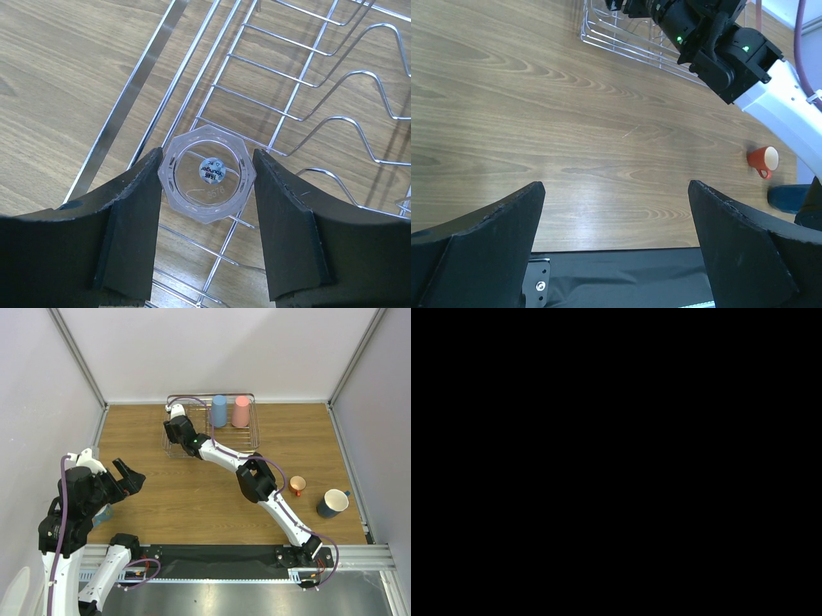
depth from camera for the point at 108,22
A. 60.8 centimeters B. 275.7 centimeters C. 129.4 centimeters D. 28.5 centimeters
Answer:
D. 28.5 centimeters
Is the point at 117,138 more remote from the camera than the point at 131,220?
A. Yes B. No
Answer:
A. Yes
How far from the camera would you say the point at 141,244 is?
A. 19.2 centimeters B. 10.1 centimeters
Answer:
B. 10.1 centimeters
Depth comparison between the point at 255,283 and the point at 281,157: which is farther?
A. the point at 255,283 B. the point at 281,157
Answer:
B. the point at 281,157
